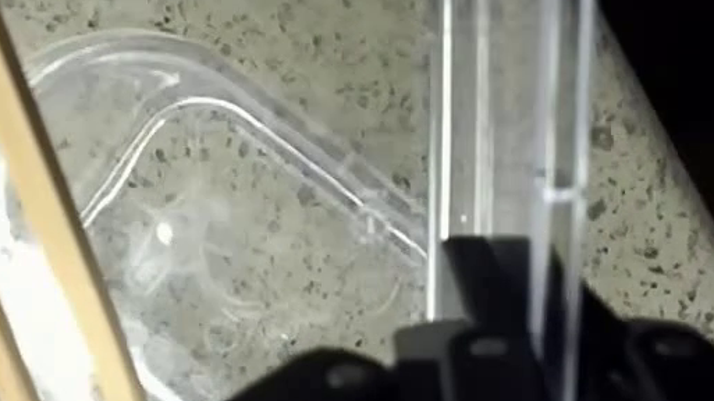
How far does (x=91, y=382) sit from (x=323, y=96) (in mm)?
119

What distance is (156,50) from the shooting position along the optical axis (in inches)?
12.70

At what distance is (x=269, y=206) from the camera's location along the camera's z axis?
328 mm

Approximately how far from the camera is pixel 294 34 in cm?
32.1

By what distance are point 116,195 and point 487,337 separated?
21.9 centimetres

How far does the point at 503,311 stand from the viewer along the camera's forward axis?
142 millimetres

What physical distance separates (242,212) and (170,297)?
37mm

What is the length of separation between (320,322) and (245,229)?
0.128ft

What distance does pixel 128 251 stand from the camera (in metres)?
0.331

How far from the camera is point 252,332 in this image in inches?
13.10

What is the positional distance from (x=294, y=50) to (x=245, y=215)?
0.180ft

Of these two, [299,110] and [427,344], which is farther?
[299,110]

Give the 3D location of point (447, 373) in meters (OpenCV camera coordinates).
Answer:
(0.011, 0.021, 0.124)

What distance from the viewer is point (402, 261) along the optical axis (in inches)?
12.93

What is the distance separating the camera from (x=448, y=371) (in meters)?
0.125

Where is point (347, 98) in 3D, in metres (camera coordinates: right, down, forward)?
(-0.003, -0.032, 0.323)

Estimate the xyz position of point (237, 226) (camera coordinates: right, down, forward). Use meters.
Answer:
(-0.039, 0.008, 0.329)

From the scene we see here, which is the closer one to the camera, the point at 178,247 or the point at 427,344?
the point at 427,344

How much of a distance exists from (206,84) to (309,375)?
215 millimetres

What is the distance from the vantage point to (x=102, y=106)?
0.325 metres
